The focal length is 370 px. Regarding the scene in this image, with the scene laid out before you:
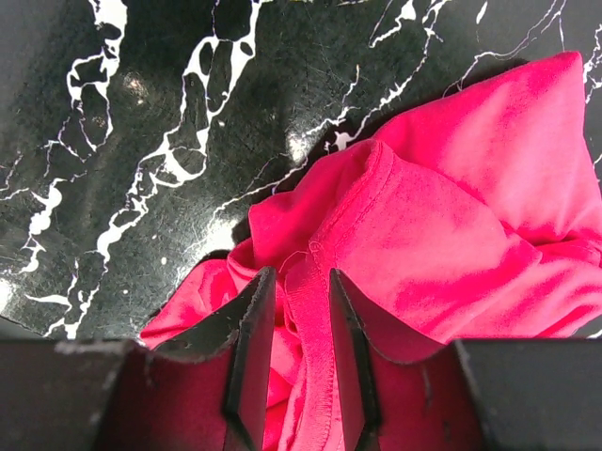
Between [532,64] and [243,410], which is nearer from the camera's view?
[243,410]

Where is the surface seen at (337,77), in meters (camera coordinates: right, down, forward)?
(0.017, -0.078, 0.187)

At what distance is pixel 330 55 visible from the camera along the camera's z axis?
18.3cm

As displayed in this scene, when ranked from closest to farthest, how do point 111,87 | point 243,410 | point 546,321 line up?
point 243,410
point 111,87
point 546,321

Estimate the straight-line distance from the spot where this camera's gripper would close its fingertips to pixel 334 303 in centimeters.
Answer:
2.4

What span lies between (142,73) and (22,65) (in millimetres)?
52

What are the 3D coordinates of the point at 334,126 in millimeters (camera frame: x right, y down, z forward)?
(16, -55, 196)

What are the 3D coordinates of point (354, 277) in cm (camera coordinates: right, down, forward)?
(2.3, 2.2, 16.9)

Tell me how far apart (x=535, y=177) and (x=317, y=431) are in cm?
17.5

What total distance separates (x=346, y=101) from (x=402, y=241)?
0.261 feet

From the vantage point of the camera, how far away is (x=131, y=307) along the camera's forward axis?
0.21 meters

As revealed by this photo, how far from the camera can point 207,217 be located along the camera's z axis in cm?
20.3

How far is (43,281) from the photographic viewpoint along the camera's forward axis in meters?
0.20

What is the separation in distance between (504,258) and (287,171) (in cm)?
12.3

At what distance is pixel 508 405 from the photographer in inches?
1.21

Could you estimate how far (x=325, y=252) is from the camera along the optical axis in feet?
0.53

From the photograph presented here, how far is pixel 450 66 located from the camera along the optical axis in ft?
0.64

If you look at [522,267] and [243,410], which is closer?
[243,410]

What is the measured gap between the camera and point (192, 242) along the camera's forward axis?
0.21 meters

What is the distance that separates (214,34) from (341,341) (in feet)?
0.49

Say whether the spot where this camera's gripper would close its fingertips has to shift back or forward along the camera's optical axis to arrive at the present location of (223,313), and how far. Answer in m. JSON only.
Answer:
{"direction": "back", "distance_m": 0.051}

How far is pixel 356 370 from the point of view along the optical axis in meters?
0.08

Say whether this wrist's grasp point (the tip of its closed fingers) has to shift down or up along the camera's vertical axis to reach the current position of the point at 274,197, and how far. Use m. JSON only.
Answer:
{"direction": "up", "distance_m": 0.036}

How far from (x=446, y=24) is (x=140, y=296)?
8.77 inches

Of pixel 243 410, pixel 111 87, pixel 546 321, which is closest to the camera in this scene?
pixel 243 410

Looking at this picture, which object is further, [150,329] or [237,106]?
[150,329]

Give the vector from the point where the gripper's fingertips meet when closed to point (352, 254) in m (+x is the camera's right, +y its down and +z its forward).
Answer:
(0.023, -0.008, 0.016)
